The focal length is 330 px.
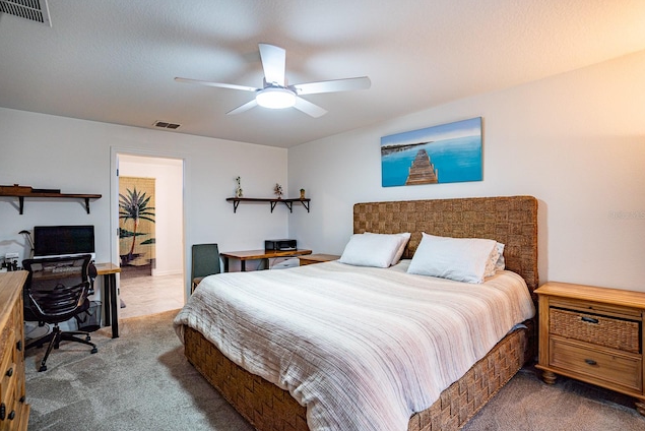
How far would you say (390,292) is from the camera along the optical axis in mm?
2254

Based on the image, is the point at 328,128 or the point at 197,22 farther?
the point at 328,128

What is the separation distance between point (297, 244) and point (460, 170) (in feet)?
9.39

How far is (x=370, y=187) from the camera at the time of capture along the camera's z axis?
13.4 ft

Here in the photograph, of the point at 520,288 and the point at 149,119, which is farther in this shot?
the point at 149,119

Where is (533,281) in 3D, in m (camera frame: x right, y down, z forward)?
(1.72, 0.53, 2.67)

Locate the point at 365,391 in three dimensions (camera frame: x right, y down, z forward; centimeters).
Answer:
(16, 66, 123)

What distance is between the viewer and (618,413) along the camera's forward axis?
80.5 inches

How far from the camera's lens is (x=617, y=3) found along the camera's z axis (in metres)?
1.69

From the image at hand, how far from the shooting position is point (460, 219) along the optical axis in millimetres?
3129

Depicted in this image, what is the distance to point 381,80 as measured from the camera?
2.67 metres

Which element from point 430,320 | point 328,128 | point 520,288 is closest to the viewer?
point 430,320

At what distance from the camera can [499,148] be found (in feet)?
9.67

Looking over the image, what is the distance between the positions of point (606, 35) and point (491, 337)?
6.48 ft

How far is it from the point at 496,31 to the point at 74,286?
152 inches

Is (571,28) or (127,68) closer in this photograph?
(571,28)

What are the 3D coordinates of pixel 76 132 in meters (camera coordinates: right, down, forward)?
(-2.74, -0.92, 3.64)

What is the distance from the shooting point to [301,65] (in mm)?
2346

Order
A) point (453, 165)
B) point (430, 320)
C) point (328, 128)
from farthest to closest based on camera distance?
point (328, 128) → point (453, 165) → point (430, 320)

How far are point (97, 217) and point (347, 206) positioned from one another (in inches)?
119

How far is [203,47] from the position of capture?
2.09 m

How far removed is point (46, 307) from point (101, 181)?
1542 mm

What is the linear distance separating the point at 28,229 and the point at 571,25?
16.0 feet
